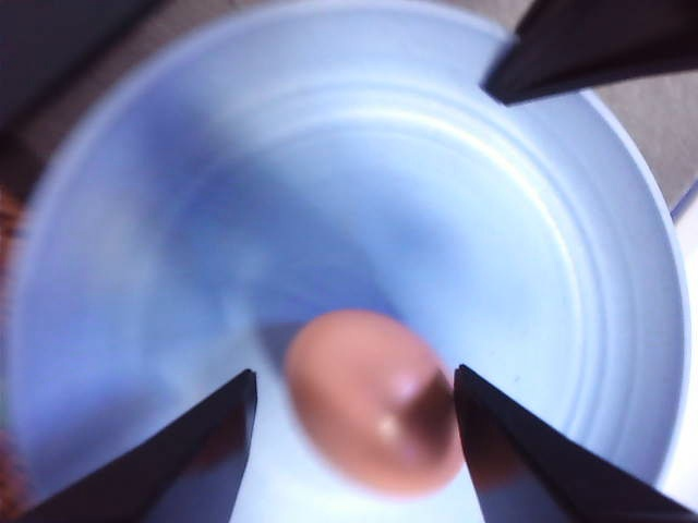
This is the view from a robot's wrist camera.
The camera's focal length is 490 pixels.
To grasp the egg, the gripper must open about 4 cm.
